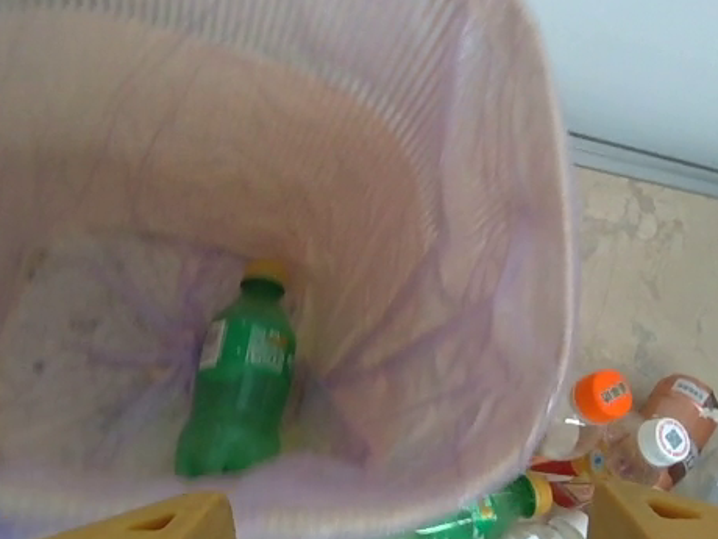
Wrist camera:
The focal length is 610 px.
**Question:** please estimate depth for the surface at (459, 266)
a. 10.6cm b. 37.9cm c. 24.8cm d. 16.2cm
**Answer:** c

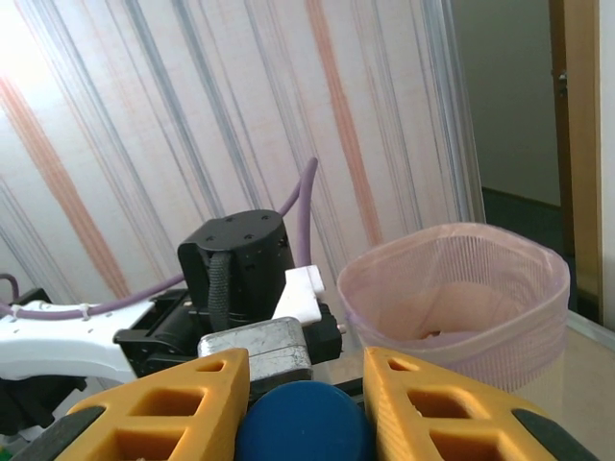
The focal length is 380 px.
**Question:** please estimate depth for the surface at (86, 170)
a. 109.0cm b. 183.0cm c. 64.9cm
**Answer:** c

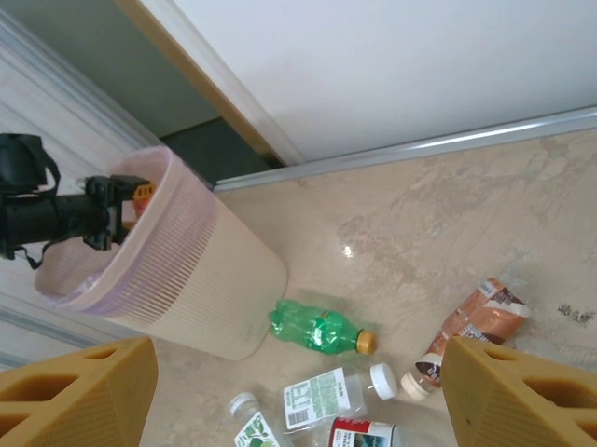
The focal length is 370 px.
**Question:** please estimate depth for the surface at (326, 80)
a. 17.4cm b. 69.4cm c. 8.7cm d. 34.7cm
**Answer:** b

